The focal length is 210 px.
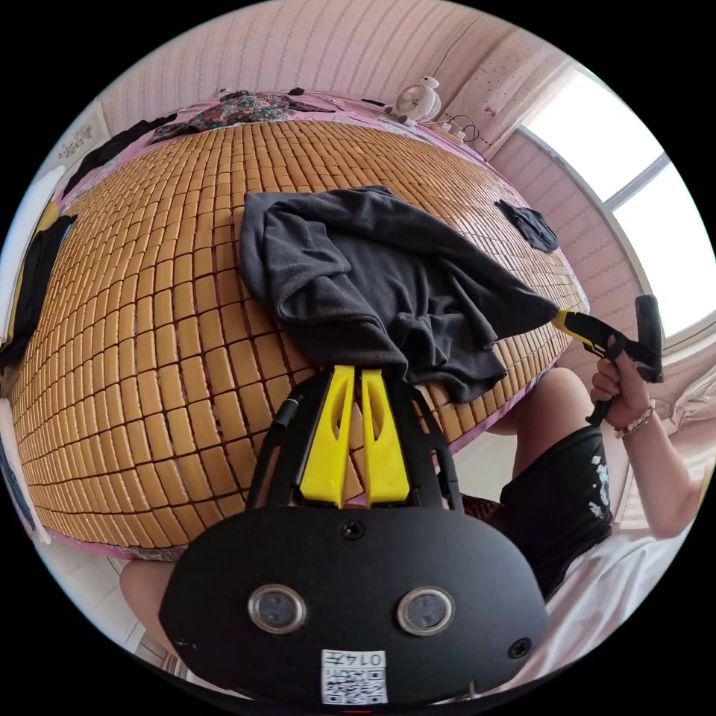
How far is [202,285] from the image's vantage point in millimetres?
177

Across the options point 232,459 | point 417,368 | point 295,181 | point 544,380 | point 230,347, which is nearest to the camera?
point 232,459

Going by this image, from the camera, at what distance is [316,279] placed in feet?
0.554

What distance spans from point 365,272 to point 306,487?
8.20 inches

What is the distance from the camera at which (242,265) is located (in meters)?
0.180

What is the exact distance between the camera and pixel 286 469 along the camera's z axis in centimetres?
6.6

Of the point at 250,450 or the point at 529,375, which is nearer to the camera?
the point at 250,450

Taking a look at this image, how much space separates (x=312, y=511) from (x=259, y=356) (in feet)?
0.531

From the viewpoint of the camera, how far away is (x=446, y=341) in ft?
0.736

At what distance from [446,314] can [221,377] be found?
250 millimetres

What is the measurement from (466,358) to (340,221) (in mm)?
218

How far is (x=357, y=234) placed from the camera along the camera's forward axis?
0.219 meters

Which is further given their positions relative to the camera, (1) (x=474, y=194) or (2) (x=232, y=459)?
(1) (x=474, y=194)

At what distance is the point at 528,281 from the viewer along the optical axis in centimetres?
39.0

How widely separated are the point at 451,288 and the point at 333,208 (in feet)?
0.556

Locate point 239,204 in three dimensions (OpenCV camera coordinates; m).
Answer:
(-0.178, -0.233, 0.221)

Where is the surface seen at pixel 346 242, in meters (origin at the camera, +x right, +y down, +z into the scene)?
(-0.016, -0.141, 0.217)

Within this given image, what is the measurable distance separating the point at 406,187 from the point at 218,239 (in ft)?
1.268

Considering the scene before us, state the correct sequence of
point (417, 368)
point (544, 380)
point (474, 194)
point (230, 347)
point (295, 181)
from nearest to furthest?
point (230, 347) < point (417, 368) < point (295, 181) < point (544, 380) < point (474, 194)

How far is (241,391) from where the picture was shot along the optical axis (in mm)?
169

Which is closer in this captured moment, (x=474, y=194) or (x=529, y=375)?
(x=529, y=375)

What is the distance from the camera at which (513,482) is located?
292 mm

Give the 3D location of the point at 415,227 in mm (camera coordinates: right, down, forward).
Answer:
(64, -158, 207)
